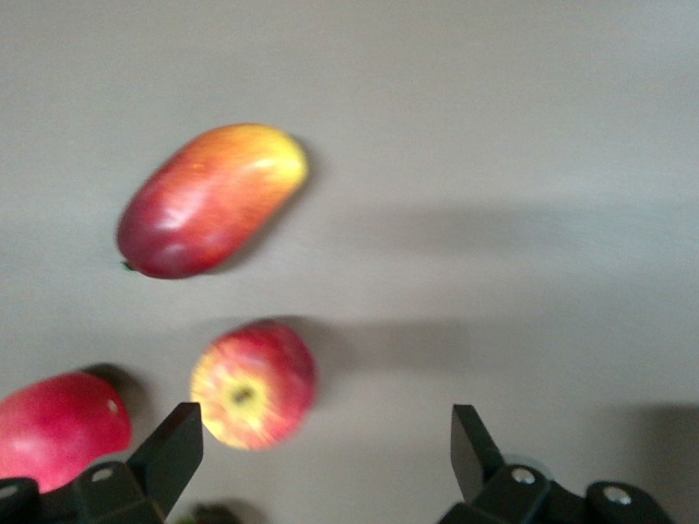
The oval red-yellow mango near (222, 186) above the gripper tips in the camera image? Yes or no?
Yes.
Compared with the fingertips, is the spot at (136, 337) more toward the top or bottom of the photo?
The spot at (136, 337) is nearer the top of the photo than the fingertips.
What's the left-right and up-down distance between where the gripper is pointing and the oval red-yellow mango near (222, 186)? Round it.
Correction is 6 cm left and 10 cm up.
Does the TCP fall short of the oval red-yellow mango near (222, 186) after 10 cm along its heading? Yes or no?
No.
